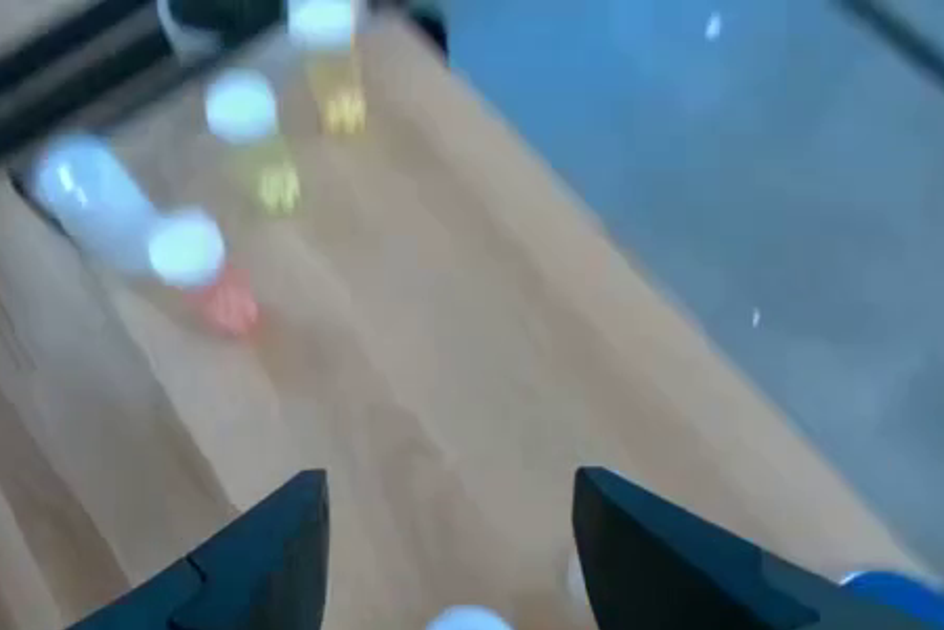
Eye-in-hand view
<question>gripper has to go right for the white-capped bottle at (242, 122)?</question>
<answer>No</answer>
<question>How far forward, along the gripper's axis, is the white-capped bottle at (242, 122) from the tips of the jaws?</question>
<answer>The white-capped bottle at (242, 122) is 176 millimetres ahead.</answer>
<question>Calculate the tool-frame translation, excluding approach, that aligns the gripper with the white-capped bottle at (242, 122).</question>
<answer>Shift 69 millimetres left and 56 millimetres up.</answer>
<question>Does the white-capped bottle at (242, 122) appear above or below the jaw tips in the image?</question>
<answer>In the image, the white-capped bottle at (242, 122) is above the jaw tips.</answer>
